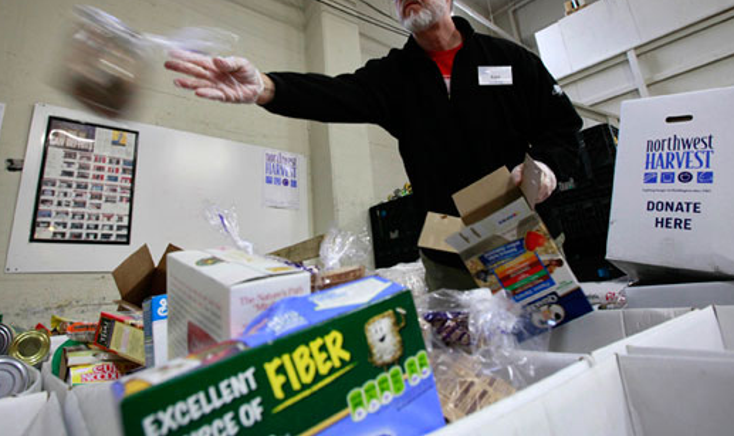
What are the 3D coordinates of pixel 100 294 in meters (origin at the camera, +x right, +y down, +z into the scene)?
(-1.63, 0.47, 2.18)

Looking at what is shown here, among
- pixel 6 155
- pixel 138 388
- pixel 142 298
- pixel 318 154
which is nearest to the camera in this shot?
pixel 138 388

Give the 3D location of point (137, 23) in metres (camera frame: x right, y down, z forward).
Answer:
(-1.72, -1.45, 2.62)

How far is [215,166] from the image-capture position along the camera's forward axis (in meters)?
2.76

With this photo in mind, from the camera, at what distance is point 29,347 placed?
1072 mm

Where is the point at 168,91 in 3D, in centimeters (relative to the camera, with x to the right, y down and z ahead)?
(-151, -96, 269)

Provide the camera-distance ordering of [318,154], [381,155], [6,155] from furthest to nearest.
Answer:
[381,155]
[318,154]
[6,155]

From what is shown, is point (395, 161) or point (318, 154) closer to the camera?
point (318, 154)

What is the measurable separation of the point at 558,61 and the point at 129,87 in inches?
174

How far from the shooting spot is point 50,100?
2198mm

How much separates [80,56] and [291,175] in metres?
2.21

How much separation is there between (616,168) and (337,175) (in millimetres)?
2280

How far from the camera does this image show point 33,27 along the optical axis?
2.20m

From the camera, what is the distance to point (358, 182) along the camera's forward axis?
3.27 meters

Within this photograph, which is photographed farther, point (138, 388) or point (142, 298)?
point (142, 298)

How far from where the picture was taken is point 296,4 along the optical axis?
3632mm

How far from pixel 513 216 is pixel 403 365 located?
0.43m

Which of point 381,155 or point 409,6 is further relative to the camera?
point 381,155

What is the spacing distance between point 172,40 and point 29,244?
68.4 inches

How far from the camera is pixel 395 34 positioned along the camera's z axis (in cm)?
447

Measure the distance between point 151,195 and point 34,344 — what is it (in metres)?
1.53

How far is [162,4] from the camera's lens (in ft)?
9.11

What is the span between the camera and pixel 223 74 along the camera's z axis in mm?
899
